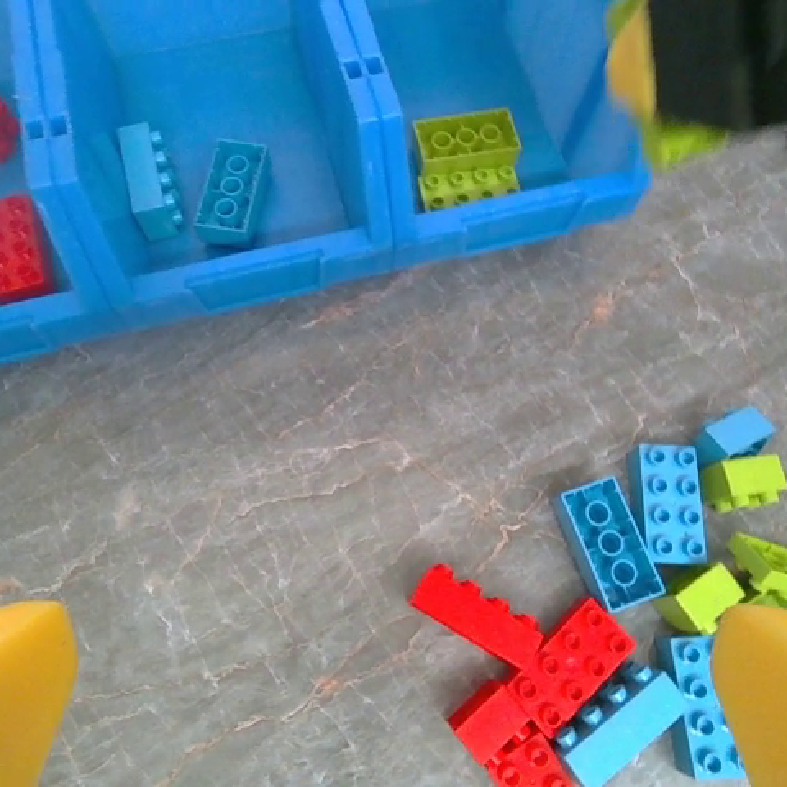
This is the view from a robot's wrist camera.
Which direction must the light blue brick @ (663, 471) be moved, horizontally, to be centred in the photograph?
left
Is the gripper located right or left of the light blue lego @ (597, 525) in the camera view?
left
